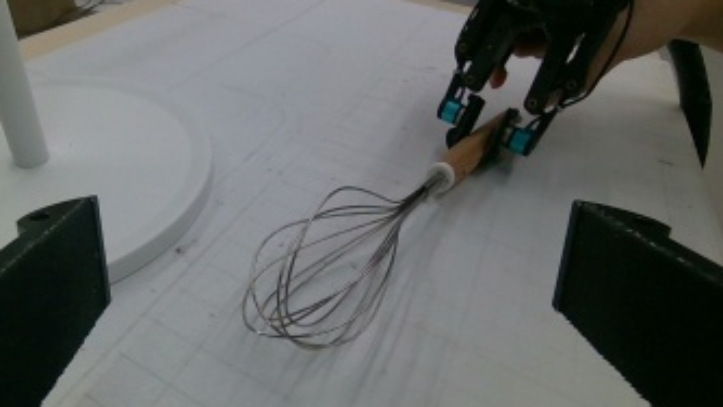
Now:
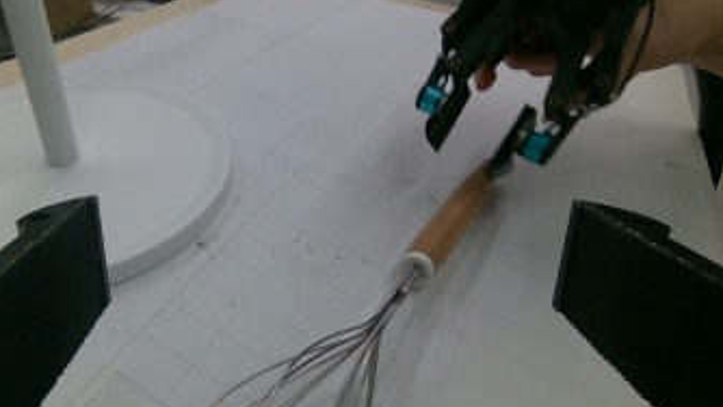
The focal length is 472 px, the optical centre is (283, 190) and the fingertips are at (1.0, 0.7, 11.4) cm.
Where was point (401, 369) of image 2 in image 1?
[392, 383]
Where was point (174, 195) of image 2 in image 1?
[150, 198]
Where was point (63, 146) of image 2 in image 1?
[31, 145]
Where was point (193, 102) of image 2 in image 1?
[172, 99]
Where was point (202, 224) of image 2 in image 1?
[180, 228]
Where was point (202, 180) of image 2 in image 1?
[180, 181]
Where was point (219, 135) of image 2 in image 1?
[199, 133]
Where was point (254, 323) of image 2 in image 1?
[235, 336]
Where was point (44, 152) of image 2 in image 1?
[10, 153]
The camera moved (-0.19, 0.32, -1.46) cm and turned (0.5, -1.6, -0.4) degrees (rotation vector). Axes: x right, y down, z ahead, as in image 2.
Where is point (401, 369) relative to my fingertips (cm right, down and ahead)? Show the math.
Match in image 1: (392, 383)
Lens distortion: small
With the camera's turn undone = (392, 383) rotated by (-0.5, 1.6, 0.4) degrees = (405, 390)
Parallax in y = 390 - 369 = 21 px
Pixels from centre = 390 - 190 = 200 px
Depth = (focal length * move down - pixels from centre * move ahead) / parallax = (472 * 0.32 - 200 * (-1.46)) / 21 = (151.04 - (-292)) / 21 = 443.04 / 21 = 21.1 cm
Right of the camera = (x - centre x) * depth / focal length = (401 - 283) * 21.1 / 472 = 5.3 cm
Down from the camera = (y - centre y) * depth / focal length = (369 - 190) * 21.1 / 472 = 8.0 cm
From the fingertips = (right, down, depth) - fingertips = (5.3, 8.0, 21.1) - (1.0, 0.7, 11.4) = (4.3, 7.3, 9.7) cm
Between the fingers? no
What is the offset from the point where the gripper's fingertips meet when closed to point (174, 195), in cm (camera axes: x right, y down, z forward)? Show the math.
Match in image 1: (150, 198)
Lens distortion: small
With the camera's turn undone = (150, 198) rotated by (-0.5, 1.6, 0.4) degrees = (164, 201)
Parallax in x = 164 - 174 = -10 px
Pixels from centre = 164 - 283 = -119 px
Depth = (focal length * move right - pixels from centre * move ahead) / parallax = (472 * (-0.19) - (-119) * (-1.46)) / (-10) = (-89.68 - 173.74) / (-10) = -263.42 / (-10) = 26.3 cm
Right of the camera = (x - centre x) * depth / focal length = (174 - 283) * 26.3 / 472 = -6.1 cm
Down from the camera = (y - centre y) * depth / focal length = (195 - 190) * 26.3 / 472 = 0.3 cm
From the fingertips = (right, down, depth) - fingertips = (-6.1, 0.3, 26.3) - (1.0, 0.7, 11.4) = (-7.1, -0.4, 14.9) cm
Between the fingers? no
